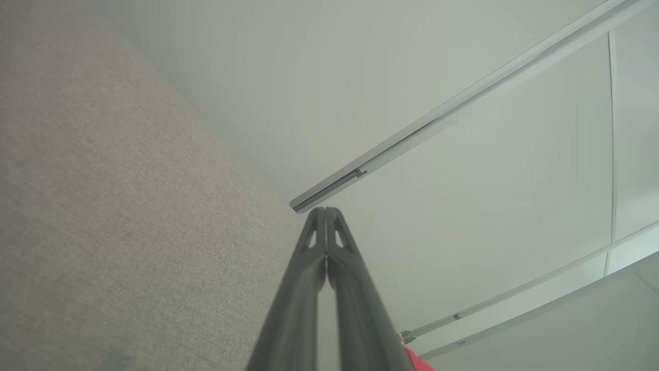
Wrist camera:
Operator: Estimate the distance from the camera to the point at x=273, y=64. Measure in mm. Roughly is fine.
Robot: 598 mm
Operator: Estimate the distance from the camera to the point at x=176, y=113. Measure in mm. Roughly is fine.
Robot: 324 mm
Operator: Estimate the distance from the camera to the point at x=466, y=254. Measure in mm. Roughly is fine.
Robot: 1035 mm
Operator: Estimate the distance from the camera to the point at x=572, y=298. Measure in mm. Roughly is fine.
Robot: 1048 mm
